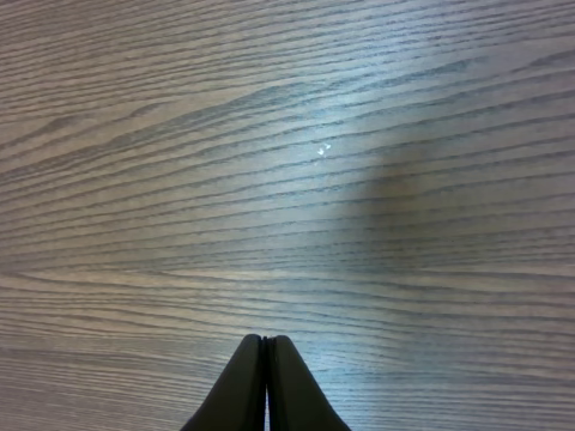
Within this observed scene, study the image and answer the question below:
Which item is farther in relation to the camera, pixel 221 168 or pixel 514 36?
pixel 221 168

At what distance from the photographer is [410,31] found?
0.716ft

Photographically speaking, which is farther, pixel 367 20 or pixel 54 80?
pixel 54 80

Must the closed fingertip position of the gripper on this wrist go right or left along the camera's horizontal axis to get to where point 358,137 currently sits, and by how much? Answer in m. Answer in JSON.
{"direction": "right", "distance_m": 0.048}

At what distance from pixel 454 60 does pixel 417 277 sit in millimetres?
128

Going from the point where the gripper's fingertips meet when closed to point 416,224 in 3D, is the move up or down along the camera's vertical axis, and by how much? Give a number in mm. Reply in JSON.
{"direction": "up", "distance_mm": 29}

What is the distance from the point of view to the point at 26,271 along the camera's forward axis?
31.2cm

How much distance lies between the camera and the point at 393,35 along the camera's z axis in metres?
0.220

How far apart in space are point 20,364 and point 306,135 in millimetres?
329

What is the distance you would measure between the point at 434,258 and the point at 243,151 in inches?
5.38

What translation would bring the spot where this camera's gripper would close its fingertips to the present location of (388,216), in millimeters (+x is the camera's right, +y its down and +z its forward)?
(68, -34, 148)

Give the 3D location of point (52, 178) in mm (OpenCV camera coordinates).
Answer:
(-181, -28, 287)

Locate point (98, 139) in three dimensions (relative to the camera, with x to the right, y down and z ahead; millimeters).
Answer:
(-136, -55, 271)

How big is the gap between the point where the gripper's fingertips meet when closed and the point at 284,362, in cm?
1.9

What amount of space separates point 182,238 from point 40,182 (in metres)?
0.126

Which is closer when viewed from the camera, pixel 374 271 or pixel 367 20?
pixel 367 20

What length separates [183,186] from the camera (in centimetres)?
26.6

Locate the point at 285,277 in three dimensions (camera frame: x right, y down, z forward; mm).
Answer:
(-2, 42, 266)

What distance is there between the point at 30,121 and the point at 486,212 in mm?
320

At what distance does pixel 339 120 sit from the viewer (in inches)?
9.30

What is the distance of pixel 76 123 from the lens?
0.272 m

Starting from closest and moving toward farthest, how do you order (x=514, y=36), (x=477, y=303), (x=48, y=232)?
(x=514, y=36) → (x=477, y=303) → (x=48, y=232)

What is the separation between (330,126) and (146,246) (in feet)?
0.517

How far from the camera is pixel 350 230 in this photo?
25.0 centimetres

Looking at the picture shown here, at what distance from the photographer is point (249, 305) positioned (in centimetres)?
27.7

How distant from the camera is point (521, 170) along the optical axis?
0.223 meters

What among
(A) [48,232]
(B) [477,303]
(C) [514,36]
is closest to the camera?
(C) [514,36]
